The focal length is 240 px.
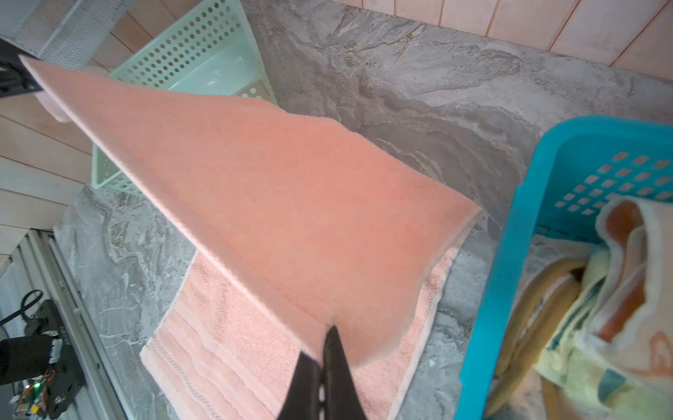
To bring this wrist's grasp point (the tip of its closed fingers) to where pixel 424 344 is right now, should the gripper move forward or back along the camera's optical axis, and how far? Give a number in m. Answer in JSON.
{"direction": "forward", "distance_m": 0.158}

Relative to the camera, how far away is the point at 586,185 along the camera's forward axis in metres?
0.201

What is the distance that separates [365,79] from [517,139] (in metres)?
0.218

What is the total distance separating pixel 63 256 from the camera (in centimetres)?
49.4

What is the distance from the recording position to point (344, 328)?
3.71 inches

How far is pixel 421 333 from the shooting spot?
10.07 inches

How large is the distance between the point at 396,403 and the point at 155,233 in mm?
444

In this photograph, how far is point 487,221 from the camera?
264mm

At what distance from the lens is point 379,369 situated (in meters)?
0.259

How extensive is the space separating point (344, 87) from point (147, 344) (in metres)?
0.486

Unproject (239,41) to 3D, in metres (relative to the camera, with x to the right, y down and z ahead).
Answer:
(-0.167, -0.318, 0.486)

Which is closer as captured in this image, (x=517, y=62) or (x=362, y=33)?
(x=517, y=62)

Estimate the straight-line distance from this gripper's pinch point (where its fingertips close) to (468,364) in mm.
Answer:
125

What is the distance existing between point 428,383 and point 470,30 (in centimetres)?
43.5

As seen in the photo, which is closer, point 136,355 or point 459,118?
point 459,118

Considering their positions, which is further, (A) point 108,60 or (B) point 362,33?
(A) point 108,60

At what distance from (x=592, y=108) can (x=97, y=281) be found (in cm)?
77.5

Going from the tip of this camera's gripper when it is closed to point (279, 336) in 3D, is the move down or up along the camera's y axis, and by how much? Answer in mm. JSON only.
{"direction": "down", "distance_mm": 107}

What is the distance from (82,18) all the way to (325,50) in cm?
40.8

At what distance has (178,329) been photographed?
13.80 inches

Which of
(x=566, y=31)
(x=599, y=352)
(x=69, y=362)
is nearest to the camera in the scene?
(x=599, y=352)

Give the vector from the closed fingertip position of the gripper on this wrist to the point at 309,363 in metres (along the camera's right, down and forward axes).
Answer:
(-0.002, -0.005, -0.021)

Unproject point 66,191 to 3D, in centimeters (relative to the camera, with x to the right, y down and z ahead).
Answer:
(-62.4, -3.2, 57.9)

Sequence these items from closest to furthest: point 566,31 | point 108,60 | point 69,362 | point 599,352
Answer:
point 599,352 < point 566,31 < point 69,362 < point 108,60

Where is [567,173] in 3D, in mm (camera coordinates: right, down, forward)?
(206, -26, 196)

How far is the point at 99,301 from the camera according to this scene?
0.423m

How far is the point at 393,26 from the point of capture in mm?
382
